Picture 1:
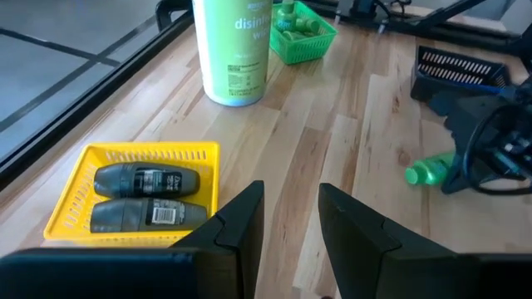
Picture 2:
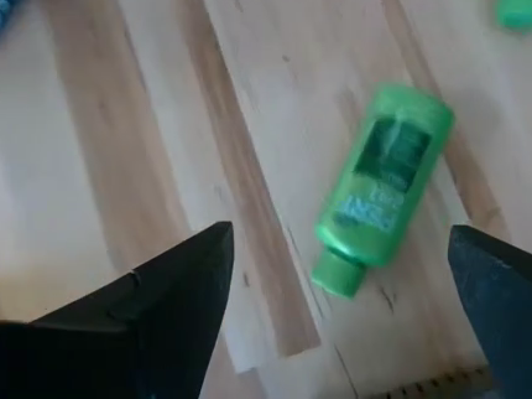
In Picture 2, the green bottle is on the right.
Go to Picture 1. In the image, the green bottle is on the right.
